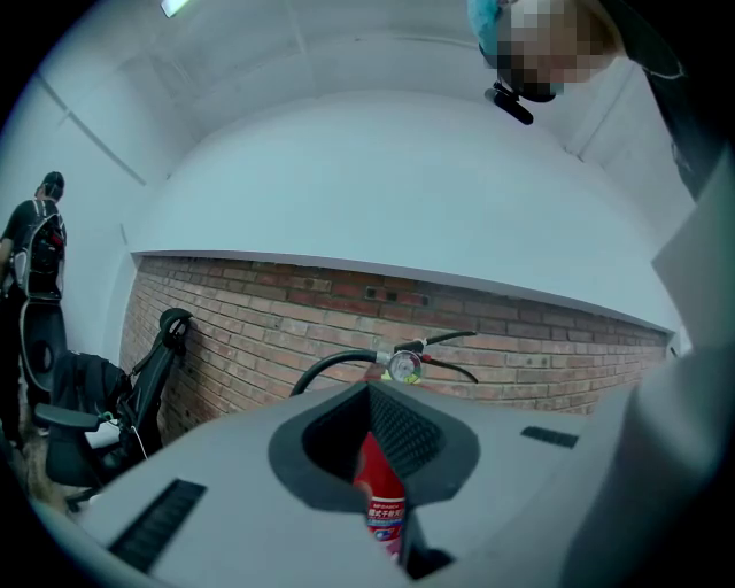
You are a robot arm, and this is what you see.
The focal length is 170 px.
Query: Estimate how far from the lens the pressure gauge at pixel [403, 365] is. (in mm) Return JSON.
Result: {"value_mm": 180}
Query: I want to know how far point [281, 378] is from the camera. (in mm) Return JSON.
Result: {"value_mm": 564}
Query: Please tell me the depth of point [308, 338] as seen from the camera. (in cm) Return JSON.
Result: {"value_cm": 60.0}
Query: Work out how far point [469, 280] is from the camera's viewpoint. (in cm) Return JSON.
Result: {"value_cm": 48.5}
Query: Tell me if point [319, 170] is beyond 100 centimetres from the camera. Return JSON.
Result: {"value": false}
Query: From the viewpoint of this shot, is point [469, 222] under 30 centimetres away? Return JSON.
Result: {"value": false}
